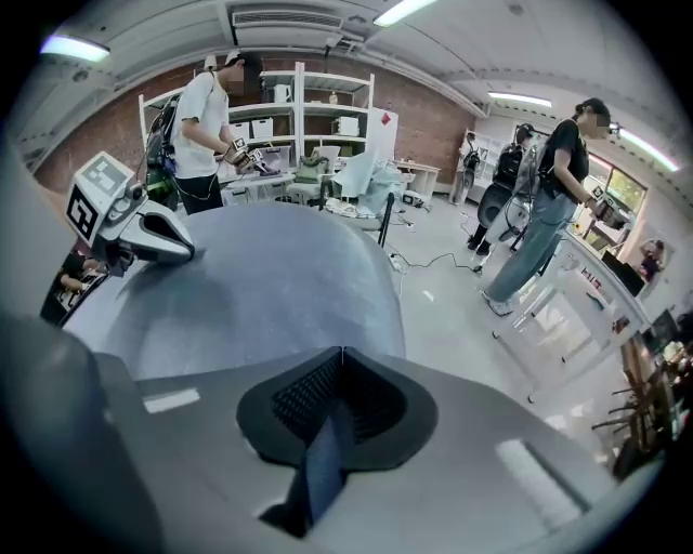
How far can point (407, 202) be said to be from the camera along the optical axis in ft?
9.580

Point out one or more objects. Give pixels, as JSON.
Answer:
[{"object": "cloth", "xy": [271, 271]}]

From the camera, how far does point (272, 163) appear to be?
1740 mm

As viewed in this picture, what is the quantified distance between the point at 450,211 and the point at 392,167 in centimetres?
267.4

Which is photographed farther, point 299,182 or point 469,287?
point 299,182

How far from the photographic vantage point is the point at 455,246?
70.26 inches

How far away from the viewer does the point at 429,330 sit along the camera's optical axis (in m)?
0.917

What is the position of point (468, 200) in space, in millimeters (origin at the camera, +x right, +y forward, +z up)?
(3820, 4156, 2209)

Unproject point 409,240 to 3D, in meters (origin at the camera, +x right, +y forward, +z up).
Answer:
(0.726, 1.761, 0.349)

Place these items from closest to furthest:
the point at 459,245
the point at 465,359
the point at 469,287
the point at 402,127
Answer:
the point at 465,359 → the point at 469,287 → the point at 459,245 → the point at 402,127

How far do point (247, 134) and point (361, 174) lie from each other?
1.686 m

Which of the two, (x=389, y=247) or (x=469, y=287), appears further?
(x=389, y=247)

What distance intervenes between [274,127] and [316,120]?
664 millimetres

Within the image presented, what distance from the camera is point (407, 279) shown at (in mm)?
1259

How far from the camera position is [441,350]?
81.9 cm

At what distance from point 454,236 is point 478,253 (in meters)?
0.420

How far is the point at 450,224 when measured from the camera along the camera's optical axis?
7.617 feet

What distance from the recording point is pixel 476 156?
99.29 inches
